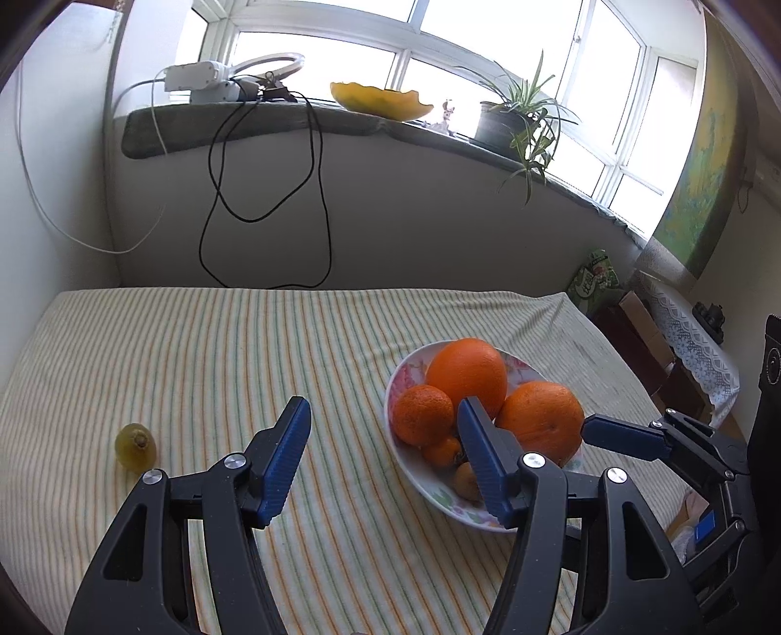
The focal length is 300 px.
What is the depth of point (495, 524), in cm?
14.5
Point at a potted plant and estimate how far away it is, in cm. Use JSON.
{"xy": [522, 129], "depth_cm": 42.9}
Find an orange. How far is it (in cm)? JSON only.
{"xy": [467, 369], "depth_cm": 20.1}
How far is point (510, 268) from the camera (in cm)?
70.5
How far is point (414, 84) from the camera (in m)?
0.957
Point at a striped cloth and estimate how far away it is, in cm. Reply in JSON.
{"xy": [204, 367], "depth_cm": 21.5}
